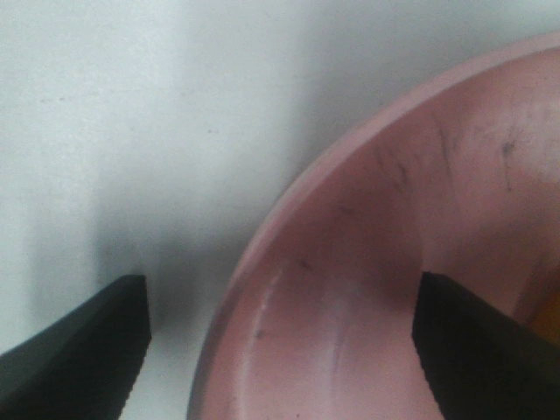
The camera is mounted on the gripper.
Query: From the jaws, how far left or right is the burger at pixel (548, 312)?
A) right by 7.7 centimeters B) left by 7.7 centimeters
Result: A) right by 7.7 centimeters
